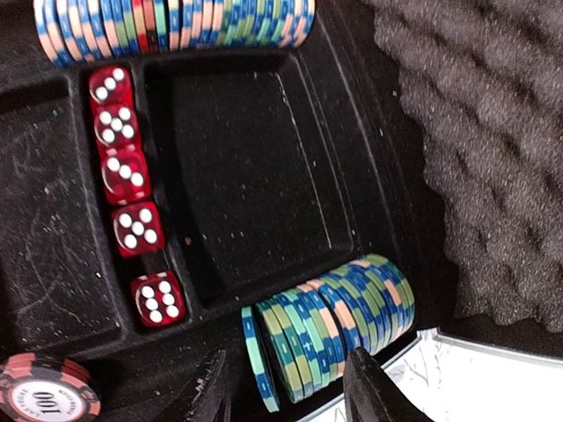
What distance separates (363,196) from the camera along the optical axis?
12.1 centimetres

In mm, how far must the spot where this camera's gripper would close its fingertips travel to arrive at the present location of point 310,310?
21

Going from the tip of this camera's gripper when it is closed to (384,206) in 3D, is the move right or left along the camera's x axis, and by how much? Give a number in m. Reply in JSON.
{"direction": "right", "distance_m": 0.039}

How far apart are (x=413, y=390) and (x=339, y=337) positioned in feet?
0.422

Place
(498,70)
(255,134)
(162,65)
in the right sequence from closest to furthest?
(498,70), (162,65), (255,134)

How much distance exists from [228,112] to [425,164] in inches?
3.53

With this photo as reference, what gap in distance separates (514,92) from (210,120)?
11.7 centimetres

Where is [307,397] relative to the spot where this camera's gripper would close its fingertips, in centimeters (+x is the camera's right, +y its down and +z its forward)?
(0.8, 1.8, 0.4)

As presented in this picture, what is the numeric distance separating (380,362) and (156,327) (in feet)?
0.296

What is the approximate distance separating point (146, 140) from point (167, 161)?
0.048ft

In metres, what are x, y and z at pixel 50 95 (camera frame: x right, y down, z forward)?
(-0.089, -0.044, 0.085)

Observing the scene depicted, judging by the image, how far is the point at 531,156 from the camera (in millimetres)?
75

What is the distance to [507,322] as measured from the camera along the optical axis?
0.094 meters

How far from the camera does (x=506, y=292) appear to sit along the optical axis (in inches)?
3.83

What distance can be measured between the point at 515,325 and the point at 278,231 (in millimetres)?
111

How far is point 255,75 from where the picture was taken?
133 millimetres

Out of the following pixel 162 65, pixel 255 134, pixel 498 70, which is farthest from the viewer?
pixel 255 134

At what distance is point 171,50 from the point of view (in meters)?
0.100

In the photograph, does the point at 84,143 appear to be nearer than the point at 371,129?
Yes

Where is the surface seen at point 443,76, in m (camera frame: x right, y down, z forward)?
(0.064, -0.053, 0.100)

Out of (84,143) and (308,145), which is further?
(308,145)

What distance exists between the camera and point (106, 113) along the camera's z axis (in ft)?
0.283

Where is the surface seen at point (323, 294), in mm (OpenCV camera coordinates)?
(14, 29, 100)

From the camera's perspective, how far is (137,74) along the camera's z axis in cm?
9.4

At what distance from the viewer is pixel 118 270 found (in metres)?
0.089

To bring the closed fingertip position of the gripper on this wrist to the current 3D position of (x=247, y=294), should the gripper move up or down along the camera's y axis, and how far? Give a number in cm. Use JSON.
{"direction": "up", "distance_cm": 2.1}

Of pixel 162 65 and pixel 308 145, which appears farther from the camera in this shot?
pixel 308 145
